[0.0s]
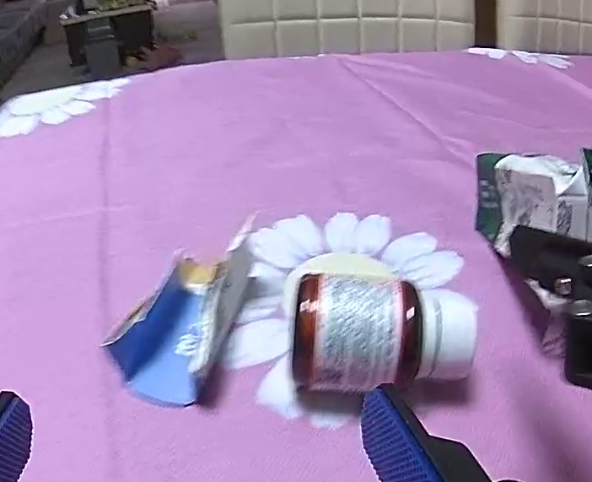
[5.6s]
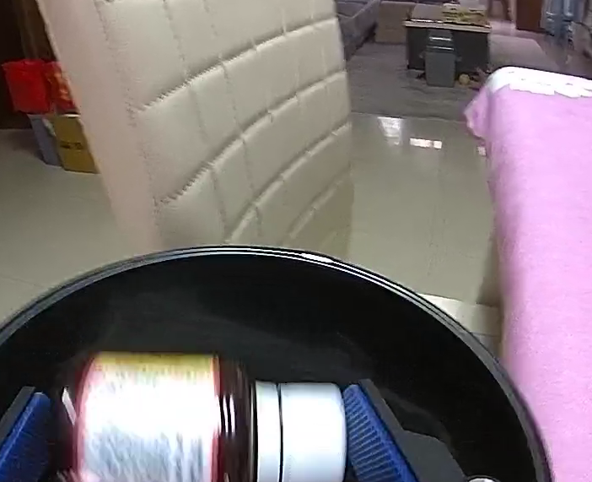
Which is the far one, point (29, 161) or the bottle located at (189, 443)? point (29, 161)
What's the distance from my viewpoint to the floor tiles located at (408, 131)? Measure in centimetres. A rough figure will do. 257 cm
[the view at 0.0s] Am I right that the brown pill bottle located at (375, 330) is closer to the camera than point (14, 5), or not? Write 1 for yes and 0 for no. 1
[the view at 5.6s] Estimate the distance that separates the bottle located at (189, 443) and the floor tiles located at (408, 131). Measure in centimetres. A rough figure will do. 261 cm
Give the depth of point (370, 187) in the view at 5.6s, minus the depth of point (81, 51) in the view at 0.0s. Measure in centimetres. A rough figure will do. -86 cm
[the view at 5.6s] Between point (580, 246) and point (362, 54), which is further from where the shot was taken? point (362, 54)
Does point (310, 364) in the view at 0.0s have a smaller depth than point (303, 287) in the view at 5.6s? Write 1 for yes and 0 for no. 1
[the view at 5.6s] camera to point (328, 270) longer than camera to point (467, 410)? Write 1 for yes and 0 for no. 1
